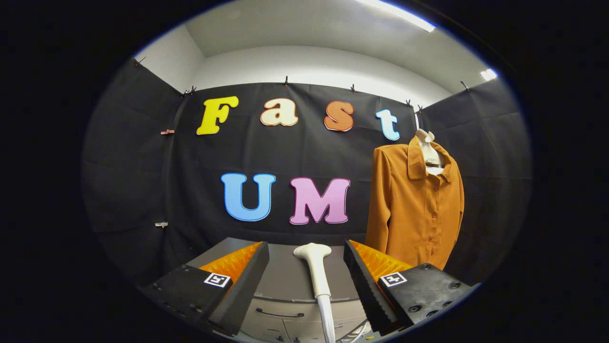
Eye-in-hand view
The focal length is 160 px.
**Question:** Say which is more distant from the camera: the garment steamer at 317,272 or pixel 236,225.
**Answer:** pixel 236,225

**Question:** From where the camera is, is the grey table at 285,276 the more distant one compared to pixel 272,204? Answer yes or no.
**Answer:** no

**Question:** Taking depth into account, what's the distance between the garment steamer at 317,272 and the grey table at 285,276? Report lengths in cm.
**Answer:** 10.2cm

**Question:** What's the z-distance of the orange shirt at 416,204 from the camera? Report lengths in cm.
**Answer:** 37.5cm

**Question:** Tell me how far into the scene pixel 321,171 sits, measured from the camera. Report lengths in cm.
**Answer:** 91.2cm

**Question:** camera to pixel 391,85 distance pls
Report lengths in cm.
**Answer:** 109.4cm

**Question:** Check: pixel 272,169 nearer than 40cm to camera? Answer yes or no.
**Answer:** no

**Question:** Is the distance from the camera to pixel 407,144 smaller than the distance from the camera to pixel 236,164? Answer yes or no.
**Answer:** no

